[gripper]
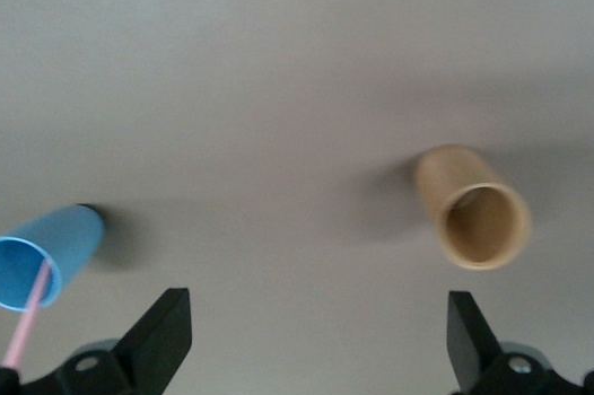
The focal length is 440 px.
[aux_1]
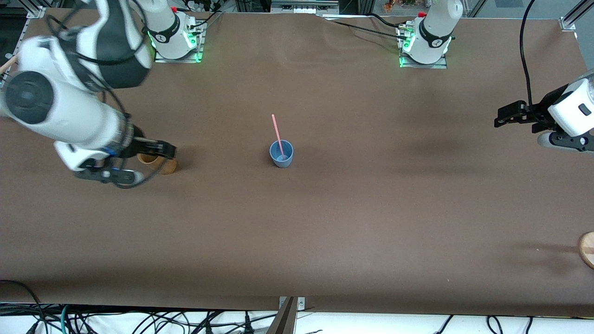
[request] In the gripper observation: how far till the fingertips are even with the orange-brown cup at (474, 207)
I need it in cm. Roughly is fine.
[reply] 31 cm.
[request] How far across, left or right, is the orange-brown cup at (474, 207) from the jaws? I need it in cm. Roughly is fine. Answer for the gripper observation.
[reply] Right by 15 cm.
